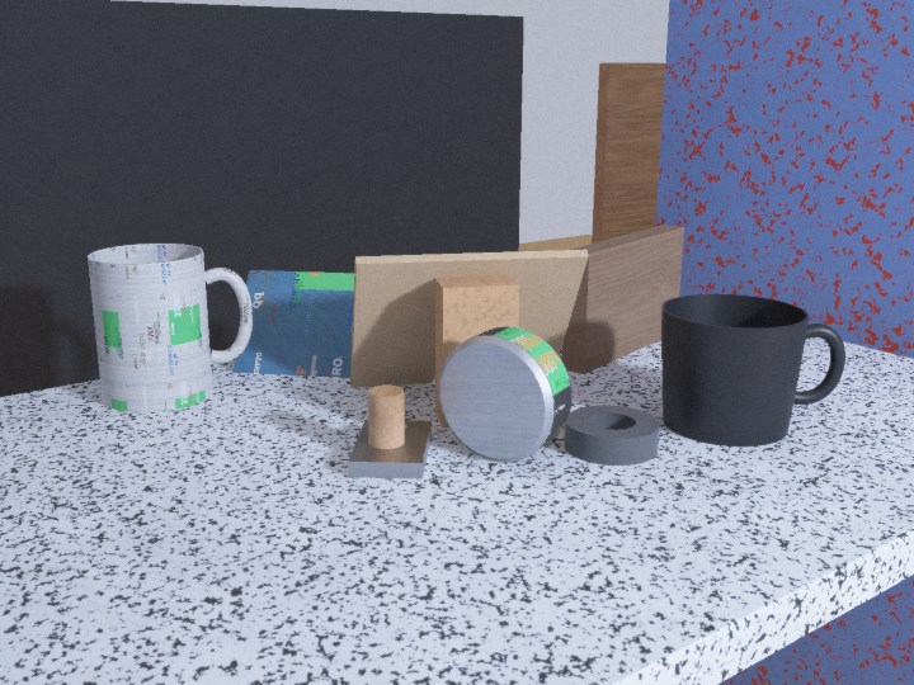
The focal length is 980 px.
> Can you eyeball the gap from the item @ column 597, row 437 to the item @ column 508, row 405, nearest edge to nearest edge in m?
0.009 m
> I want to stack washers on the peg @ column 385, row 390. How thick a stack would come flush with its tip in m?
0.036 m
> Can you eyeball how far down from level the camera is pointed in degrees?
16 deg
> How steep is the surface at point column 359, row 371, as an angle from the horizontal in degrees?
56 deg
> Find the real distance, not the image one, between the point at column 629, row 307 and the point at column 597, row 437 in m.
0.255 m
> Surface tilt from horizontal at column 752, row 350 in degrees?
87 deg
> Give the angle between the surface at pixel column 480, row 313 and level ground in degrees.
90 deg
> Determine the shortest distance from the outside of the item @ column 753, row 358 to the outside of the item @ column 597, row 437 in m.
0.023 m
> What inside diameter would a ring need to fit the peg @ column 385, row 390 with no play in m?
0.023 m
